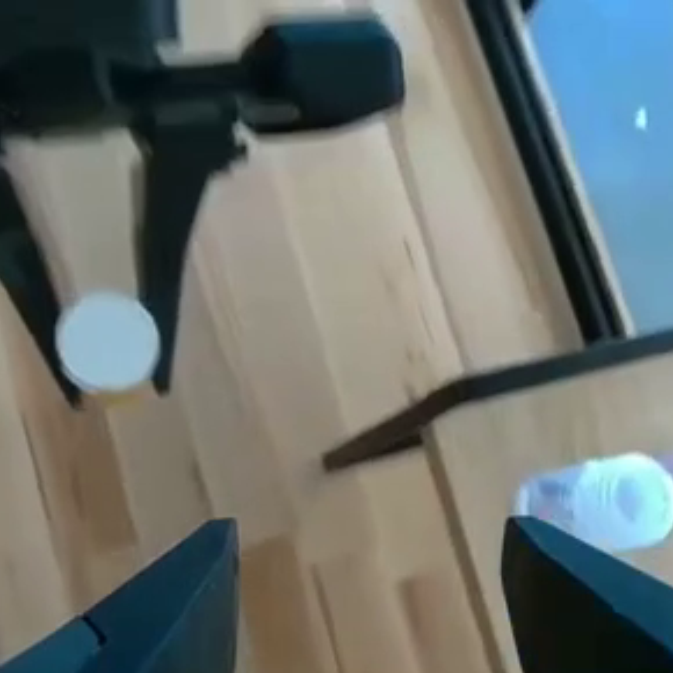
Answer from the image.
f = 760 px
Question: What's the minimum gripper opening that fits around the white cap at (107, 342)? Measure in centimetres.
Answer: About 2.5 centimeters

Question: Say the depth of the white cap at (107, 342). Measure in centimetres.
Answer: About 18.9 centimeters

